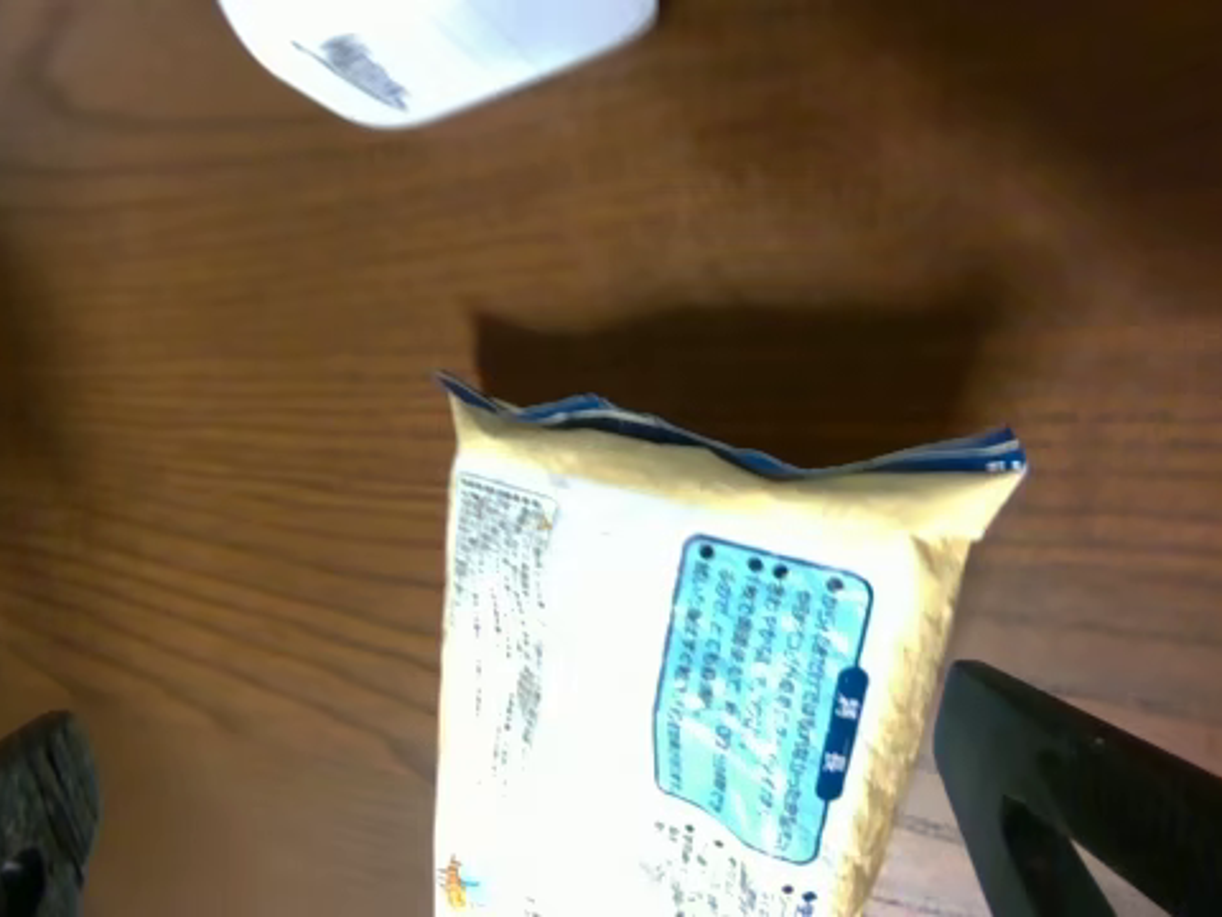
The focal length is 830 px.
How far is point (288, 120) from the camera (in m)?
0.250
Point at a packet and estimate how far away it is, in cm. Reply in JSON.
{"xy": [703, 587], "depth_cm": 15.2}
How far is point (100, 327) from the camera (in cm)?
30.6
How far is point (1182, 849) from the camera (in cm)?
6.1
